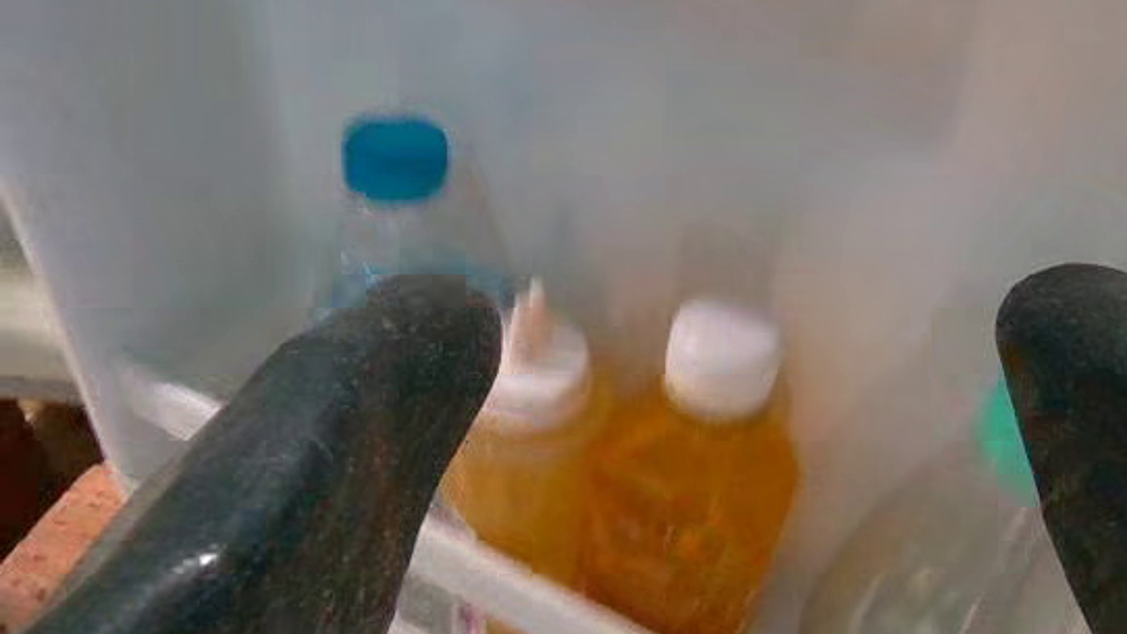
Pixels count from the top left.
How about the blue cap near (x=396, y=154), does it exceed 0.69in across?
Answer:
Yes.
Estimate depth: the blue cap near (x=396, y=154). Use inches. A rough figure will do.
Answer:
Approximately 10in.
